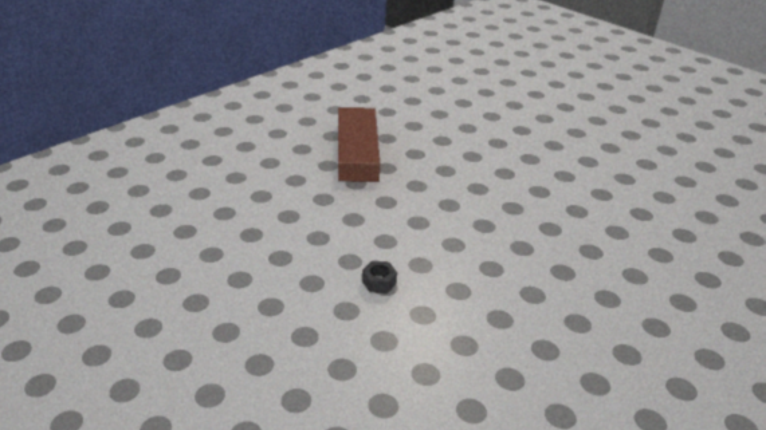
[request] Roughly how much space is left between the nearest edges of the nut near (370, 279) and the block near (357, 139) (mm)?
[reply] 138
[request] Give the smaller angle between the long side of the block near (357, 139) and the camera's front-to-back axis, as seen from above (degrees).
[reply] 5
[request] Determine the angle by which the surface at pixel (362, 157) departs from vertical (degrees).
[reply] 87
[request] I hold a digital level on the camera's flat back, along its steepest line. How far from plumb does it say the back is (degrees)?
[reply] 36
